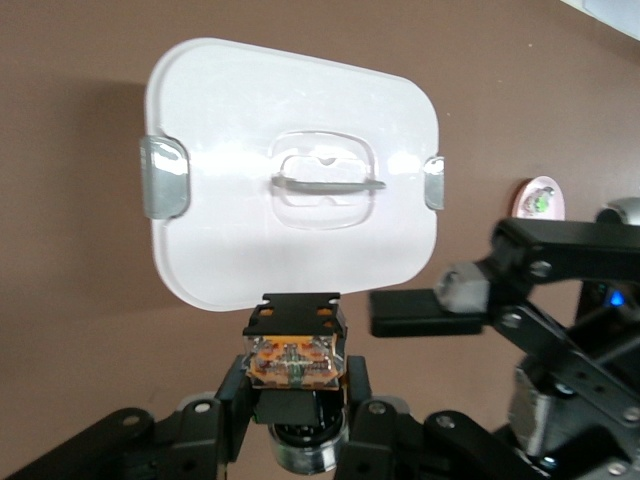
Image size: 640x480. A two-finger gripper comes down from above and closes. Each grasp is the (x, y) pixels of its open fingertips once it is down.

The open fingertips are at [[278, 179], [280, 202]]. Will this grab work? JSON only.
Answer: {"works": false, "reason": "misses"}

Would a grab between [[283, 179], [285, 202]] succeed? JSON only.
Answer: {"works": false, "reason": "misses"}

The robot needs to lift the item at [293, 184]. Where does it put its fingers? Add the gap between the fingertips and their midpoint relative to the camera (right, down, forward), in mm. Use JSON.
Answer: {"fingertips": [[337, 173], [337, 200]], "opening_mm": 27, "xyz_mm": [14, -57, 386]}

